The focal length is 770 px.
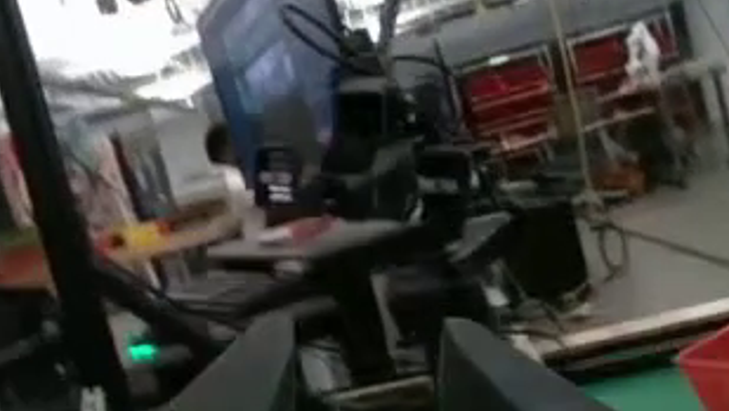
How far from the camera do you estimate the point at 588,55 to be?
15.588 ft

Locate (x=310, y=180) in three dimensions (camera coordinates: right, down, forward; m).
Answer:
(-0.046, -0.020, 0.631)

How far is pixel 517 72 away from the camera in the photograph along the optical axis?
15.415ft

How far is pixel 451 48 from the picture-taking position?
15.286ft

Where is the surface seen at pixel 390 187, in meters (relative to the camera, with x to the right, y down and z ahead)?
(0.019, -0.014, 0.627)

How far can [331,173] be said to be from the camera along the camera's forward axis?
2.128ft

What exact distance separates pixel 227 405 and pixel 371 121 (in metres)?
0.598

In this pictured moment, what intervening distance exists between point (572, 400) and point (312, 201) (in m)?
0.566

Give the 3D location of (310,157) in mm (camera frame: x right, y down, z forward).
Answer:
(-48, -41, 658)

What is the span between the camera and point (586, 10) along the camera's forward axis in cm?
473.3

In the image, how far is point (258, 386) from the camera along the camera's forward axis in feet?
0.263

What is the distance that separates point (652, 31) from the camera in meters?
4.783

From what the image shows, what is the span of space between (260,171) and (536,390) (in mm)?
617

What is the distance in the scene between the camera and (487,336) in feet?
0.309

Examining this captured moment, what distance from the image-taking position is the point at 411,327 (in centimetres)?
80.7
